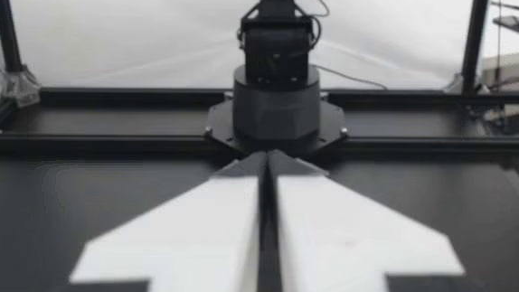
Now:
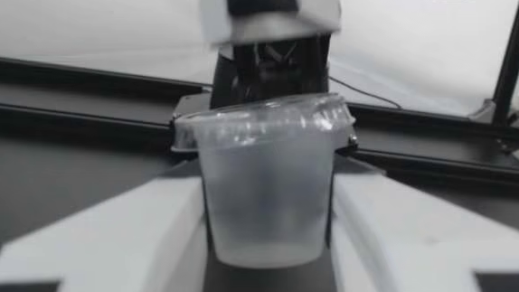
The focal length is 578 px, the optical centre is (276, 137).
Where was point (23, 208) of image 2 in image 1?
[114, 220]
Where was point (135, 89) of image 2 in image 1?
[171, 101]
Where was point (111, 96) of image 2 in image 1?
[154, 111]
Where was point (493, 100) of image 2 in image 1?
[461, 74]
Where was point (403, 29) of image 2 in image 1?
[385, 17]
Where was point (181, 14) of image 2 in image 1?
[198, 26]
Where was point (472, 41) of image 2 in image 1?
[442, 23]
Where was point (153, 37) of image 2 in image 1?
[177, 48]
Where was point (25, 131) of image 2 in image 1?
[99, 155]
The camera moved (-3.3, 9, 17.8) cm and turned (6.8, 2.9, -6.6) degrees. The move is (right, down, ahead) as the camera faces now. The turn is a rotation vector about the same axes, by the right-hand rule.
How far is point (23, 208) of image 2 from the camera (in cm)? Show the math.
In image 1: (114, 220)
Lens distortion: small
With the camera's turn undone = (114, 220) rotated by (-6.8, -2.9, 6.6) degrees = (65, 271)
Disparity in y = 271 - 208 = 63 px
Pixels from centre = 271 - 137 = 134 px
Depth = (focal length * move down - pixels from centre * move ahead) / disparity = (578 * 9 - 134 * 17.8) / 63 = (5202 - 2385.2) / 63 = 2816.8 / 63 = 44.7 cm
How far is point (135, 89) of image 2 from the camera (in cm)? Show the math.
In image 1: (171, 101)
Lens distortion: small
With the camera's turn undone = (171, 101) rotated by (-6.8, -2.9, 6.6) degrees = (142, 156)
Disparity in y = 156 - 89 = 67 px
Pixels from centre = 156 - 137 = 19 px
Depth = (focal length * move down - pixels from centre * move ahead) / disparity = (578 * 9 - 19 * 17.8) / 67 = (5202 - 338.2) / 67 = 4863.8 / 67 = 72.6 cm
